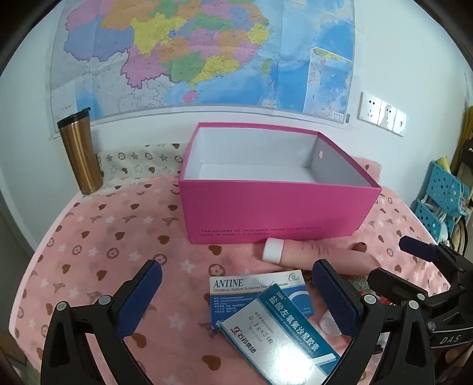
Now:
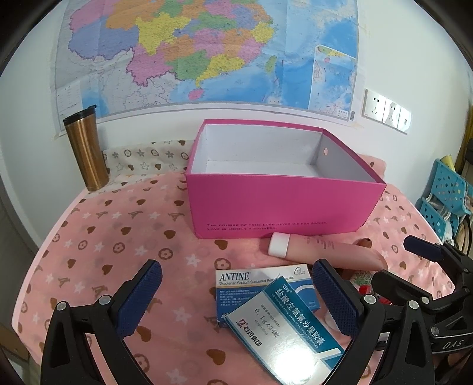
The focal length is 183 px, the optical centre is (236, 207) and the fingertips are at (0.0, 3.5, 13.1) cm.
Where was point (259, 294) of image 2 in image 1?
[253, 301]
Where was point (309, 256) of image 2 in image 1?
[303, 261]
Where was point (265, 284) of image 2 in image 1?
[259, 291]
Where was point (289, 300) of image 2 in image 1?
[283, 307]
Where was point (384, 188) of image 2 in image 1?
[380, 192]
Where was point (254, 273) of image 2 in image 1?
[248, 279]
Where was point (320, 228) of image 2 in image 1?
[315, 232]
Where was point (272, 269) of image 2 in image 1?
[266, 276]
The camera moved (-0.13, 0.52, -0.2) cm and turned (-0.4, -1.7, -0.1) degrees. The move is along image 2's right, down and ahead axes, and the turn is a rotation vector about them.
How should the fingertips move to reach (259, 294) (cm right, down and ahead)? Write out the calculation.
Match in image 1: (253, 301)
Lens distortion: too large to triangulate
Estimated depth ≈ 14.9 cm
Right of the camera ≈ 2.0 cm
Down from the camera ≈ 7.8 cm
Offset = (right, down, depth) − fingertips = (2.0, 7.8, 14.9) − (0.0, 3.5, 13.1) = (2.0, 4.3, 1.8) cm
Between the fingers? no
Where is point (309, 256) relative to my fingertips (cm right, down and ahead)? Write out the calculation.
Match in image 1: (303, 261)
Lens distortion: small
With the camera's turn undone = (303, 261) rotated by (0.4, 1.7, 0.1) degrees = (309, 260)
Shift in y = 260 − 256 = 4 px, too small to triangulate
Estimated depth ≈ 20.4 cm
Right of the camera ≈ 8.8 cm
Down from the camera ≈ 6.0 cm
Offset = (right, down, depth) − fingertips = (8.8, 6.0, 20.4) − (0.0, 3.5, 13.1) = (8.8, 2.5, 7.3) cm
Between the fingers? no
